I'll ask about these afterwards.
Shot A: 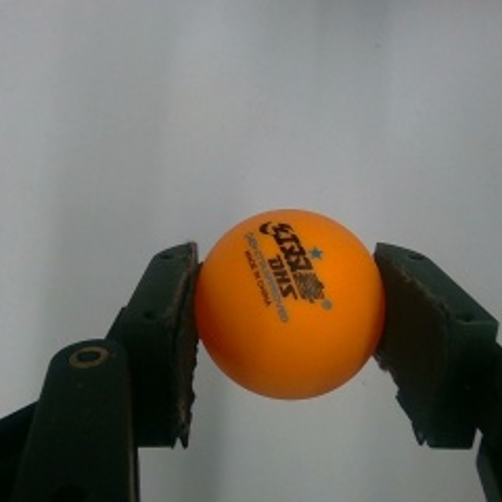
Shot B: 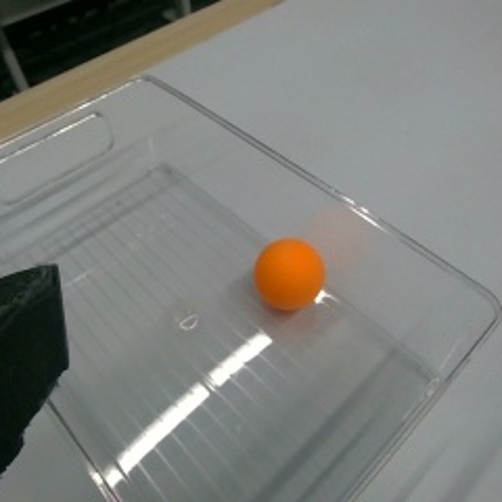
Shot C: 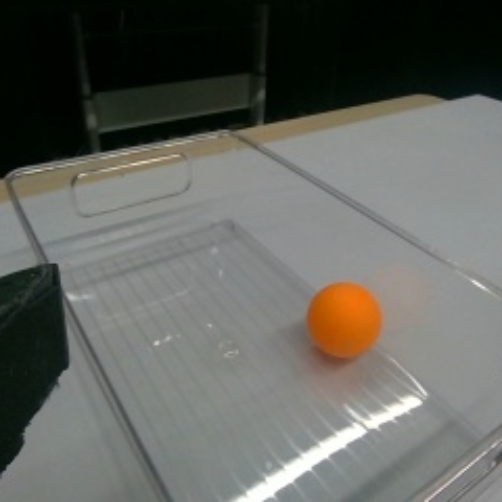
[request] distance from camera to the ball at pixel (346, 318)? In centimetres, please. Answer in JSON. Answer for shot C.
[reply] {"result_cm": 23.6}
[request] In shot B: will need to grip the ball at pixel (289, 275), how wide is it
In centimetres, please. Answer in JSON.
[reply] {"result_cm": 3.9}
